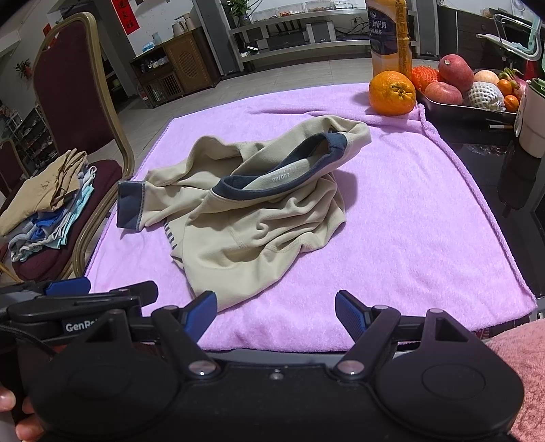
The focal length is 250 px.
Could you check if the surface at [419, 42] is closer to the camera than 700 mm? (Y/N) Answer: N
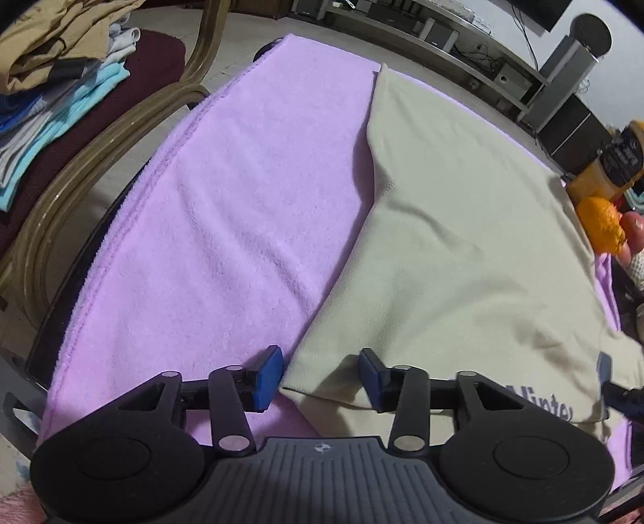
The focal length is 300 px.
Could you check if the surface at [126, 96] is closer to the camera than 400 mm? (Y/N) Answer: Y
